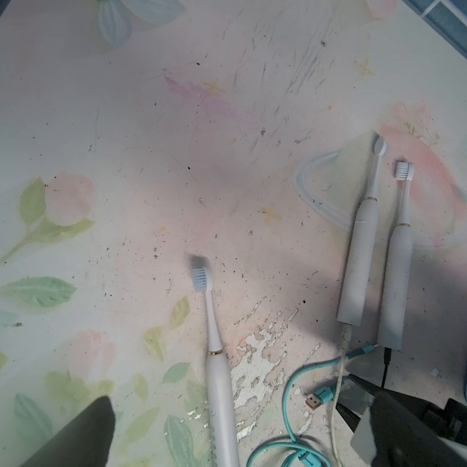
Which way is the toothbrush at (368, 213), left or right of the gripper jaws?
right
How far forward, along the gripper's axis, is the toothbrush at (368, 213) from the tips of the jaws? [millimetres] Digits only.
221
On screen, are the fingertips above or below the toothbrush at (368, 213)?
below
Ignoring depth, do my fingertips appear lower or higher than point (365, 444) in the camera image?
higher
